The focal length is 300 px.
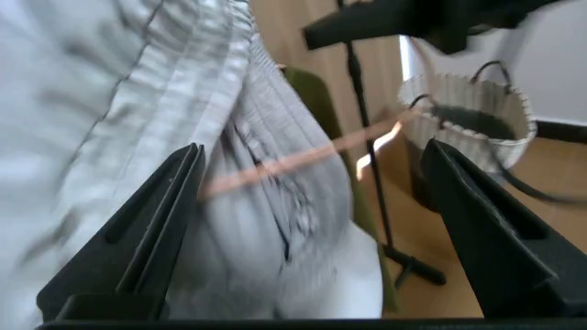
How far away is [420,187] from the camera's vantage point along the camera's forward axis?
45.39 inches

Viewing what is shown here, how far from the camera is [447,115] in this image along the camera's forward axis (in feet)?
3.700
